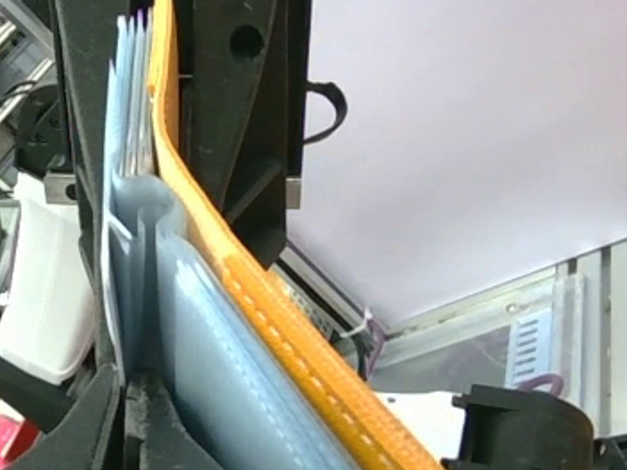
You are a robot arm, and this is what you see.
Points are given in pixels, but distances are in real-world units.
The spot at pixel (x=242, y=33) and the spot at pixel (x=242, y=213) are 5.1 cm apart.
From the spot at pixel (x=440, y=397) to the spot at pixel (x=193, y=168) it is 32.6 cm.
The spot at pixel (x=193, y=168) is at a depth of 17.8 cm.
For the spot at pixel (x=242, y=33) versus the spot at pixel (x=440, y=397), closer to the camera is the spot at pixel (x=242, y=33).
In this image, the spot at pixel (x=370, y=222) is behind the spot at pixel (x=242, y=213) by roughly 56.2 cm.
